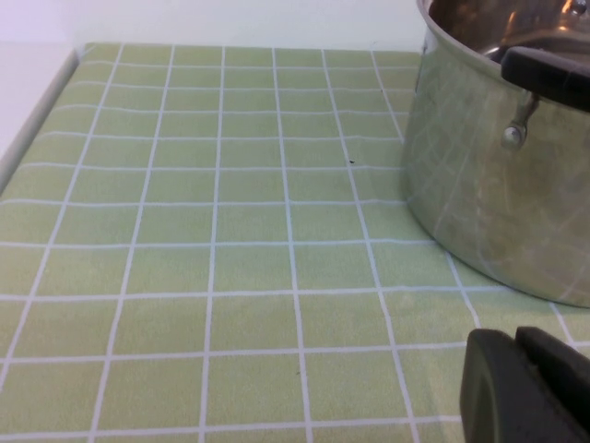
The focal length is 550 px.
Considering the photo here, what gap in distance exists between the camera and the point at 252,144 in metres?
0.439

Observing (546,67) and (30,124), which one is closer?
(546,67)

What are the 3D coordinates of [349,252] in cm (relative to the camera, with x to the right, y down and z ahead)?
(3.7, 1.5, 35.0)

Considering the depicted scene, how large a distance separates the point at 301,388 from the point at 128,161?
0.228m

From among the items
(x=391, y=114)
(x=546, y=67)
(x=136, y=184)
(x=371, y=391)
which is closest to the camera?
(x=546, y=67)

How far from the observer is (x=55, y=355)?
0.285m

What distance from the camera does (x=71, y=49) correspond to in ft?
1.782

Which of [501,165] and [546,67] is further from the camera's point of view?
[501,165]

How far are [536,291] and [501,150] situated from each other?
0.092 metres

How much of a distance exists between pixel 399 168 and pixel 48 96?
30.1cm

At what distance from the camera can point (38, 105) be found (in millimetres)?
462

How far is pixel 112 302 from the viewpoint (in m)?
0.312

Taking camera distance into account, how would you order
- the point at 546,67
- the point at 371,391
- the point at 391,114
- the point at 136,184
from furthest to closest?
the point at 391,114 → the point at 136,184 → the point at 371,391 → the point at 546,67

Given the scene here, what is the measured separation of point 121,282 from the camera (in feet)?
1.063

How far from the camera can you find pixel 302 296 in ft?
1.053

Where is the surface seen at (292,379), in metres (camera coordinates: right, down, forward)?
(0.001, 0.076, 0.280)

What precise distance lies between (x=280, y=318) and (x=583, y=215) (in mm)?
162

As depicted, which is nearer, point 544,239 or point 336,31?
point 544,239

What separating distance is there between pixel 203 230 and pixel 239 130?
0.407 ft

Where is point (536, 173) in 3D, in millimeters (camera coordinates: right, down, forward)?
(118, -27, 272)

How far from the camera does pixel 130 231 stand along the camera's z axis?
0.357m

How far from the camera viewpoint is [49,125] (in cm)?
44.6

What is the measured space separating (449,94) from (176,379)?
8.06 inches
